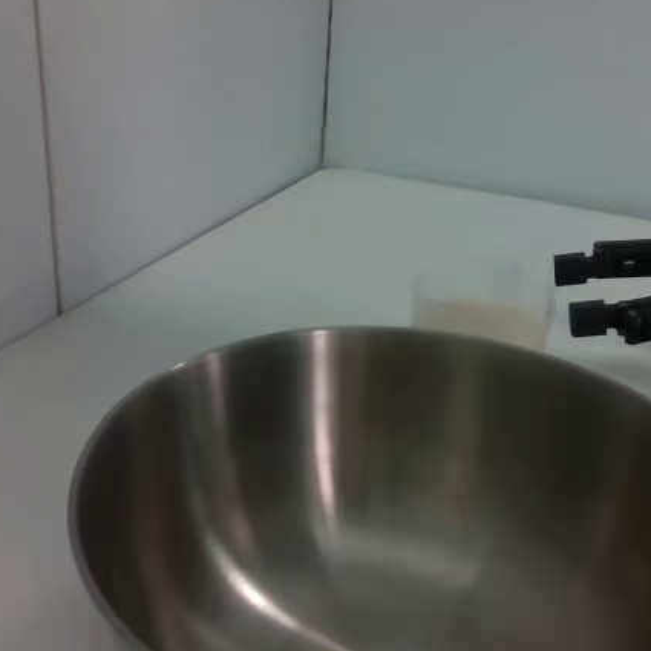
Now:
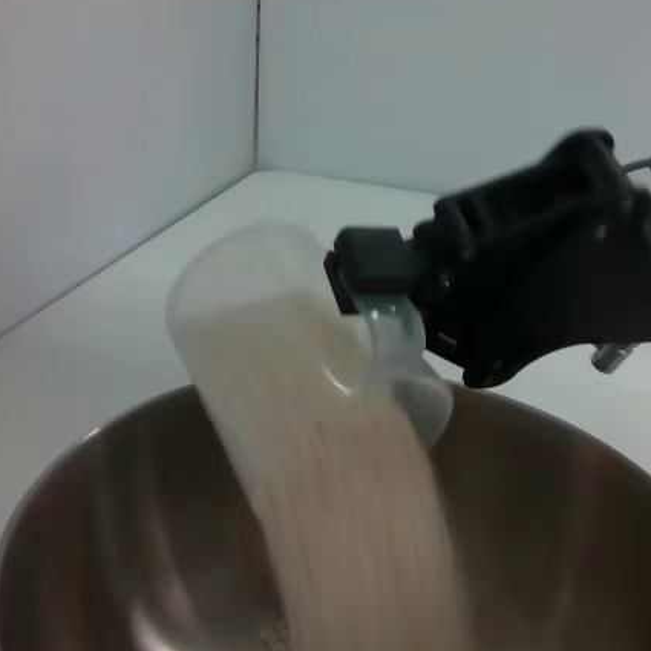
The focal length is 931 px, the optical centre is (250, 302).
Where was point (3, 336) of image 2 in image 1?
[78, 306]
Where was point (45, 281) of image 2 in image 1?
[118, 258]
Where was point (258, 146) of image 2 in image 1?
[323, 145]
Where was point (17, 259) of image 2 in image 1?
[94, 234]
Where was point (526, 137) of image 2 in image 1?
[590, 139]
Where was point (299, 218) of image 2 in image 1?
[362, 212]
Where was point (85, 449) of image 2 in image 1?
[160, 380]
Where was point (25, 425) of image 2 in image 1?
[97, 383]
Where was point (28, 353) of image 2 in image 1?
[101, 322]
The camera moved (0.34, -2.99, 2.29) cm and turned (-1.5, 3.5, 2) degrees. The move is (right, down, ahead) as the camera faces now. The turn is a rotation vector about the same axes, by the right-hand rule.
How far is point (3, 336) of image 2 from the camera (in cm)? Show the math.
In image 1: (78, 306)
Lens distortion: small
Without the rotation = (78, 306) rotated by (1.5, -3.5, -2) degrees = (18, 289)
Parallax in y = 289 − 336 = -47 px
Pixels from centre = 289 − 302 = -13 px
Depth = (focal length × move down − pixels from centre × move ahead) ÷ parallax = (931 × (-2.99) − (-13) × 2.29) ÷ (-47) = (-2783.69 − (-29.77)) ÷ (-47) = -2753.92 ÷ (-47) = 58.6 cm
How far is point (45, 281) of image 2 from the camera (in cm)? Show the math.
In image 1: (118, 258)
Lens distortion: small
Without the rotation = (118, 258) rotated by (1.5, -3.5, -2) degrees = (57, 239)
Parallax in y = 239 − 281 = -42 px
Pixels from centre = 239 − 302 = -63 px
Depth = (focal length × move down − pixels from centre × move ahead) ÷ parallax = (931 × (-2.99) − (-63) × 2.29) ÷ (-42) = (-2783.69 − (-144.27)) ÷ (-42) = -2639.42 ÷ (-42) = 62.8 cm
